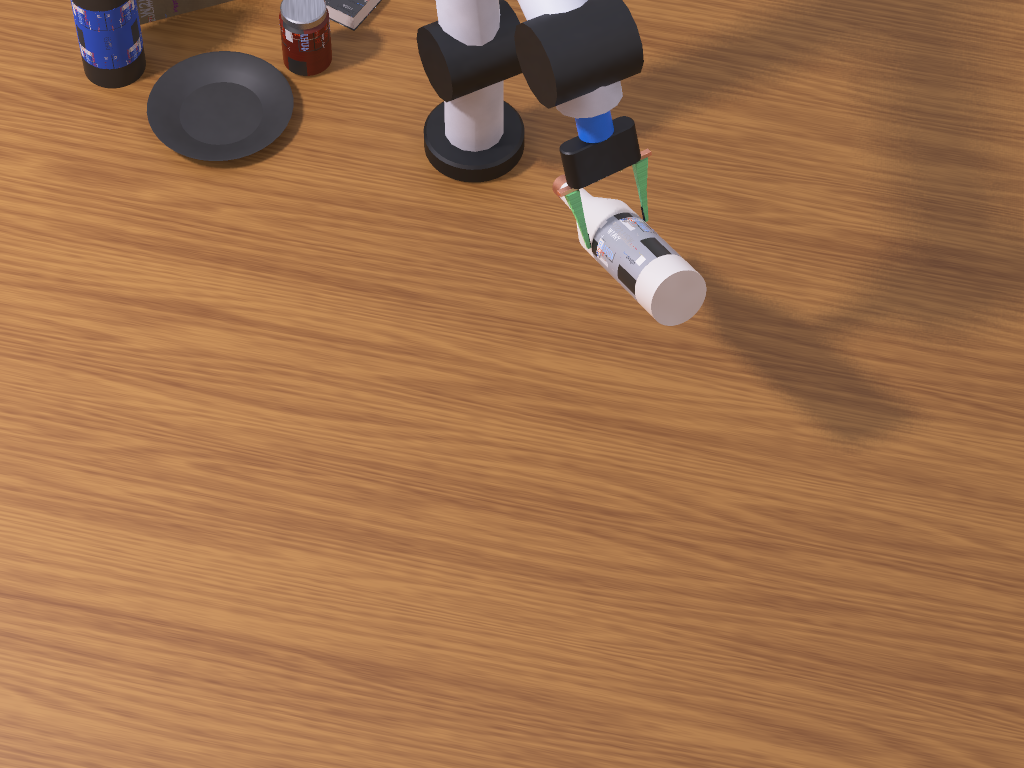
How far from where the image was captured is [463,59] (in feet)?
11.115

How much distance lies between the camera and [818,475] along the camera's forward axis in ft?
10.785

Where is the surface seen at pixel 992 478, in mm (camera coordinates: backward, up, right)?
(-3286, -119, 607)

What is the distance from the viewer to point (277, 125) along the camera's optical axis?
3602mm

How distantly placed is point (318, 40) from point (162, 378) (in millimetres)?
564

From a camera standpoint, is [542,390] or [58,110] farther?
[58,110]

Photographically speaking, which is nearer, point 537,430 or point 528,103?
point 537,430

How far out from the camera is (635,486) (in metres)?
3.276

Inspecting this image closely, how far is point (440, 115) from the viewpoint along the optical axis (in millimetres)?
3589

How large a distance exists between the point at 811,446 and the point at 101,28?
3.704ft

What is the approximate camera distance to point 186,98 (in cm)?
364.6

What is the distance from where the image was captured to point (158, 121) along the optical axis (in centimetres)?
360.5

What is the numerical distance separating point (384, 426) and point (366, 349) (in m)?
0.125

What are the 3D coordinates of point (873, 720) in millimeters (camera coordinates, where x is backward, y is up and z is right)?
(-3085, -399, 429)

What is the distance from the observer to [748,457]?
130.03 inches

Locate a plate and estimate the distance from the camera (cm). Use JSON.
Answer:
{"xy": [220, 106], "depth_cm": 363.8}

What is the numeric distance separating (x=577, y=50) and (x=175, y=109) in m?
0.848

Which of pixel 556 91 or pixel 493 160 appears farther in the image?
pixel 493 160
